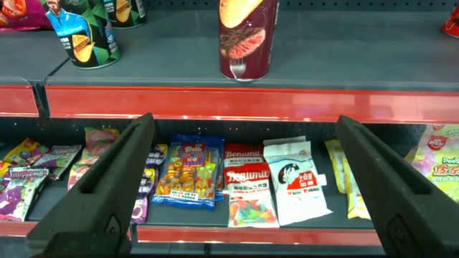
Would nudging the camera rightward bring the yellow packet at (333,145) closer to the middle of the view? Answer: yes
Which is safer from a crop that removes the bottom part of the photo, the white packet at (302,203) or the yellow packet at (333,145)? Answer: the yellow packet
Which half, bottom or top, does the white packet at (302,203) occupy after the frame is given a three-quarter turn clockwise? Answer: top
